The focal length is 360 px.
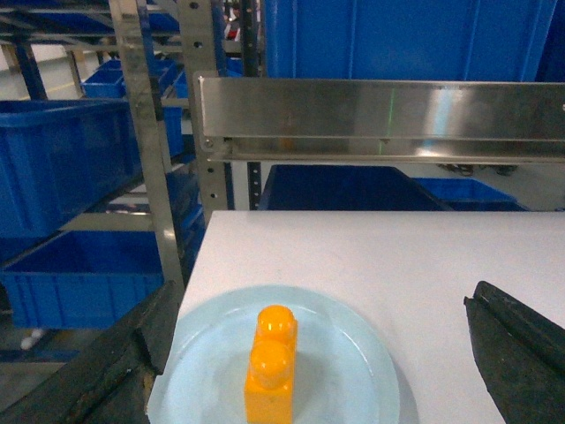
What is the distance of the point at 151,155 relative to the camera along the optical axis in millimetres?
575

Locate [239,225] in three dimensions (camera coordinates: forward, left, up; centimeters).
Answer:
(45.9, 6.5, -0.8)

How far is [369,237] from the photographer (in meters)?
0.439

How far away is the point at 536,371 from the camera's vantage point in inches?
3.01

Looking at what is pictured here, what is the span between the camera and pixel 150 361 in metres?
0.084

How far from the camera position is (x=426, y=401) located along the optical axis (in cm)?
25.4

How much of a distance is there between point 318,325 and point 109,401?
0.839 ft

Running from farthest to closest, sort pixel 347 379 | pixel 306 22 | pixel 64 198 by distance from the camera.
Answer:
pixel 64 198, pixel 306 22, pixel 347 379

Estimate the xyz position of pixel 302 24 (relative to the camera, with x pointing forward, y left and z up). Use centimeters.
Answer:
(39.5, -1.4, 21.7)

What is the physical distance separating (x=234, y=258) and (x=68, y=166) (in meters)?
0.328

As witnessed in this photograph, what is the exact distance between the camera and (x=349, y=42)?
40.2 cm

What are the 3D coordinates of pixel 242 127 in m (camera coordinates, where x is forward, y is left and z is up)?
(0.435, 0.058, 0.112)

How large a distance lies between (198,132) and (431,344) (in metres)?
0.453

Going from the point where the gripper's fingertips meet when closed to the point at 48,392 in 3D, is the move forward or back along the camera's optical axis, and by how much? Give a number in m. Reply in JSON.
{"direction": "back", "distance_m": 0.037}

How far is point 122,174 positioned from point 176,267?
0.225m

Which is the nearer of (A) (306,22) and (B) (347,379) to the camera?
(B) (347,379)

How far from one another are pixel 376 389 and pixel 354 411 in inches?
0.93

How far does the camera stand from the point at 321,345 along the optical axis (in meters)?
0.293

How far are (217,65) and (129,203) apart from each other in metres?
0.333

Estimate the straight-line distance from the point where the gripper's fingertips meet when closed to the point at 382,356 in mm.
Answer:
205

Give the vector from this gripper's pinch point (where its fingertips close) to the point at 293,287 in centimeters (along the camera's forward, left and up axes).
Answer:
(24.3, 0.5, -4.3)

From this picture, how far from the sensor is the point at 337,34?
399 mm

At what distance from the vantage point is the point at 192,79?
1.717 ft

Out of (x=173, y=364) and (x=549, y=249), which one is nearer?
(x=173, y=364)

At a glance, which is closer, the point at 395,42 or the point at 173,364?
the point at 173,364

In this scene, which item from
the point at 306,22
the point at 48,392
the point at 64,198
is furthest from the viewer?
the point at 64,198

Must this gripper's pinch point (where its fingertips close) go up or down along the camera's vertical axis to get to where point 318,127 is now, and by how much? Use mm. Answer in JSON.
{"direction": "up", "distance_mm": 134}
